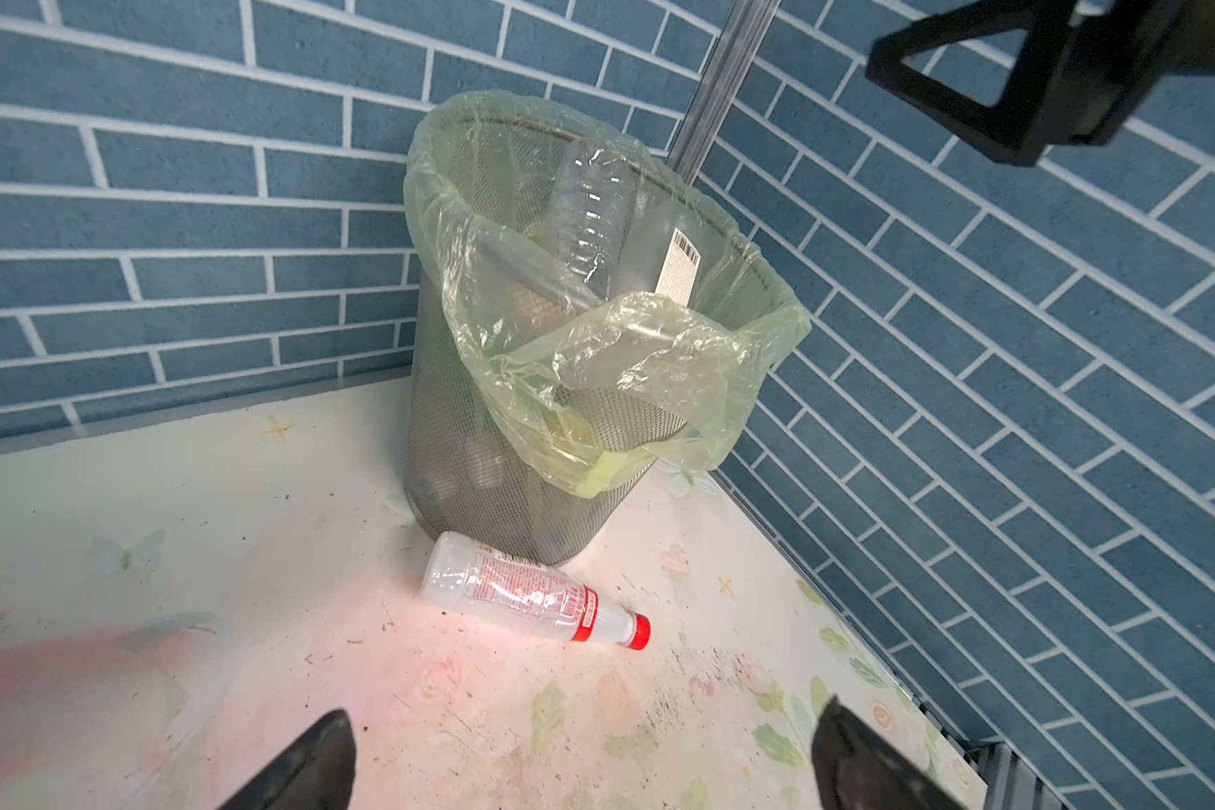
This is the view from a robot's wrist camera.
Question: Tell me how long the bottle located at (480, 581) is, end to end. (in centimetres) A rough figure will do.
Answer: 21 cm

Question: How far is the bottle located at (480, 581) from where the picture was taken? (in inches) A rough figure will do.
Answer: 15 in

